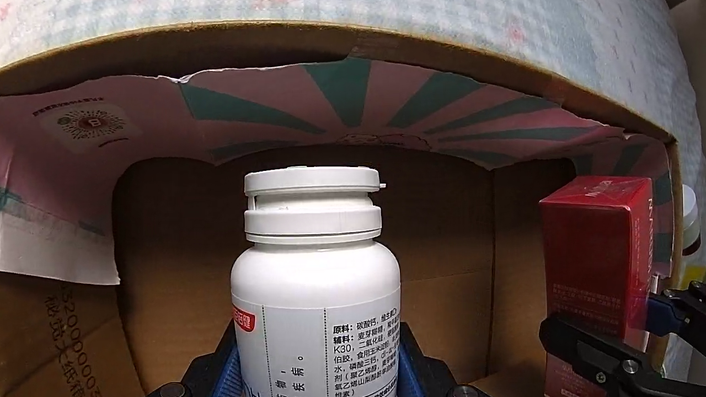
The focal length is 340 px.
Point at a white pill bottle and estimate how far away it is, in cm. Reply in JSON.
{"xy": [315, 290], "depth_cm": 7.4}
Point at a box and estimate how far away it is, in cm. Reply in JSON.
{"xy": [582, 267], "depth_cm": 10.1}
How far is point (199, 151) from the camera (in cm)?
12.9
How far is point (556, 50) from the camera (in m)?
0.190
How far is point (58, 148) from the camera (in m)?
0.086
